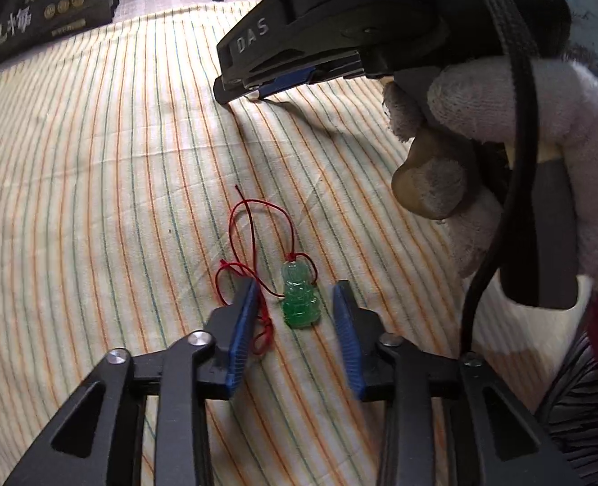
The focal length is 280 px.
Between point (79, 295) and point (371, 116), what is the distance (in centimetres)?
22.1

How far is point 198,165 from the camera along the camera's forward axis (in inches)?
5.52

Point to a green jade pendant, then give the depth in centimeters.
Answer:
[300, 297], 12.3 centimeters

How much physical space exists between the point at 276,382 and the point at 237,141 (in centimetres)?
13.0

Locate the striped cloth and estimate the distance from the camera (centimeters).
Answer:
(112, 184), 12.3 centimeters

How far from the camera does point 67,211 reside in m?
0.111

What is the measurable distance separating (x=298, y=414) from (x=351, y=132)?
172 millimetres

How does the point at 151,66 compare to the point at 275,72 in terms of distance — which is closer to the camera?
the point at 275,72

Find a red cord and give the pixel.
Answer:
(252,238)

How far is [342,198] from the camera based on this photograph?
0.155m

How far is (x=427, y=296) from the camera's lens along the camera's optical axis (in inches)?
5.67

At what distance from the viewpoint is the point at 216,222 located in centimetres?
13.1

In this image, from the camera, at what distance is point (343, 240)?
0.144 m

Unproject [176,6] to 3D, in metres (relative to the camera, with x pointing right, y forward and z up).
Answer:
(-0.147, 0.217, 0.279)

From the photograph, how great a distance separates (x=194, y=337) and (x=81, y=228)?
3.68 inches

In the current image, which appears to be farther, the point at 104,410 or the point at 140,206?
the point at 140,206

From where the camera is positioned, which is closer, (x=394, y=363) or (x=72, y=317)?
(x=394, y=363)

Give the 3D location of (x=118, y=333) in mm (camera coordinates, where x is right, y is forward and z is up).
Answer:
(-80, 100, -43)

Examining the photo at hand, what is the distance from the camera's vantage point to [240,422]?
0.329ft

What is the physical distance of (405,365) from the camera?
67 millimetres
